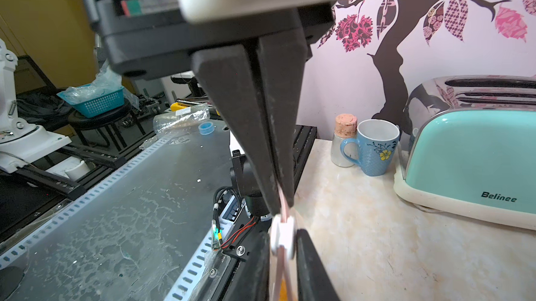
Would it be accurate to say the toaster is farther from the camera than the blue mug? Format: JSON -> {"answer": "no"}
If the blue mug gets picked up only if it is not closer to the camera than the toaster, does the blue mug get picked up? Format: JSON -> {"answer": "yes"}
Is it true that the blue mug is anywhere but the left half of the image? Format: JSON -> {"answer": "yes"}
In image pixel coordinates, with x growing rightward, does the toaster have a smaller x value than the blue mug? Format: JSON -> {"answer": "no"}
